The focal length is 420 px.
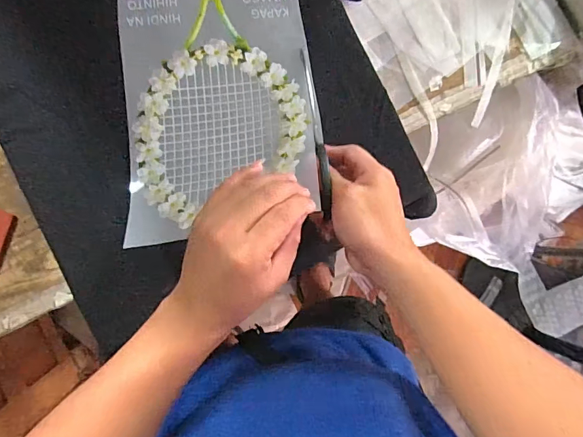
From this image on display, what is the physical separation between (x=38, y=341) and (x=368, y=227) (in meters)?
0.954

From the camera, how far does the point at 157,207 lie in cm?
39.3

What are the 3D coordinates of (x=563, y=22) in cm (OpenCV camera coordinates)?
(40.2, -29.3, 62.9)

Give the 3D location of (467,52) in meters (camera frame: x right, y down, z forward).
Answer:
(0.252, -0.240, 0.603)

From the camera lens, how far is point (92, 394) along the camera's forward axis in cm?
30.6

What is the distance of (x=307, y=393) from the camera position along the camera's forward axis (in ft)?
1.155

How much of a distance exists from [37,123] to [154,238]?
172 millimetres

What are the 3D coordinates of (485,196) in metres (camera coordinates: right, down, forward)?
(0.458, -0.055, 1.017)

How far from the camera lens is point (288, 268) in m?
0.337

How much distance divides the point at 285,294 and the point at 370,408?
98.1cm

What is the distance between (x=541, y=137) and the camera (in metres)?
0.913

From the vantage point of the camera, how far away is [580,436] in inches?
11.34

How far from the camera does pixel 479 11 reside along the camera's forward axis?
1.990ft

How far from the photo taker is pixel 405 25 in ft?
1.932

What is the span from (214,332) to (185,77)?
263mm

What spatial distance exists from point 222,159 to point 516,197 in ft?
2.711

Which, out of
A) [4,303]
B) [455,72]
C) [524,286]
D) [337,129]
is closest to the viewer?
[337,129]

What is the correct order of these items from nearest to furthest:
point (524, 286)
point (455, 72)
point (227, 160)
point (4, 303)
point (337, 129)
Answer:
point (227, 160), point (337, 129), point (4, 303), point (455, 72), point (524, 286)

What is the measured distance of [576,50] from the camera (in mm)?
634

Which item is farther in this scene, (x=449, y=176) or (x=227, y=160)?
(x=449, y=176)

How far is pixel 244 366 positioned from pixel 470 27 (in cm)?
55.5

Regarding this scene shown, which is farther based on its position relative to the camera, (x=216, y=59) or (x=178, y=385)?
(x=216, y=59)

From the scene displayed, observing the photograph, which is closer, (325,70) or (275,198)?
(275,198)
